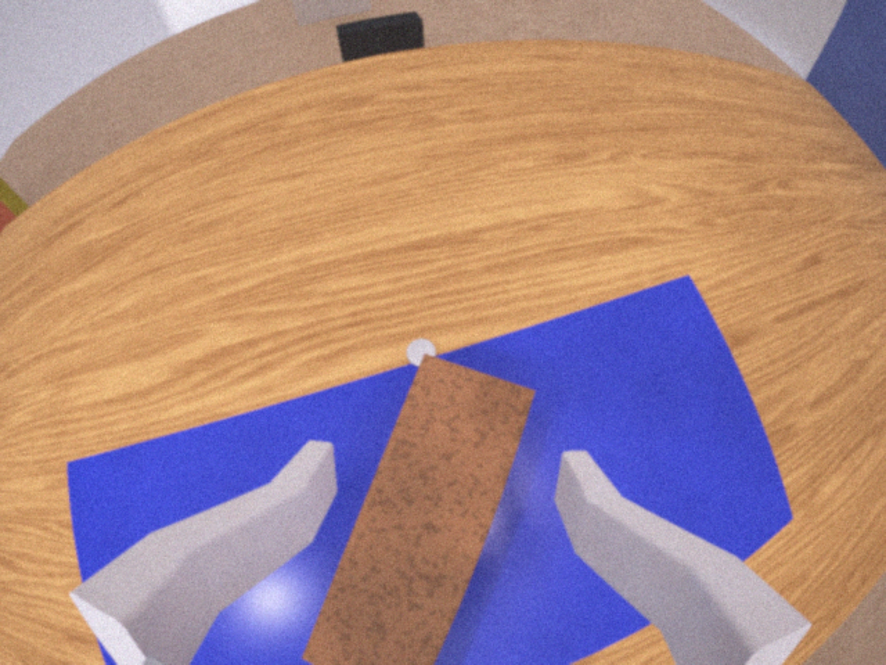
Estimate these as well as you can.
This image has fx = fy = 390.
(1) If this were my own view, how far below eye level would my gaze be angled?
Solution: Roughly 66 degrees.
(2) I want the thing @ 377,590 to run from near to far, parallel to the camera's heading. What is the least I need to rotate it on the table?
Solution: Roughly 23 degrees.
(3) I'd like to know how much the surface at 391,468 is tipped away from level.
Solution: Roughly 0 degrees.
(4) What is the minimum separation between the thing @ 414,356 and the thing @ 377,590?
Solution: Roughly 0.5 cm.
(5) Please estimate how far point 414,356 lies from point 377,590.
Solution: Roughly 15.7 cm.
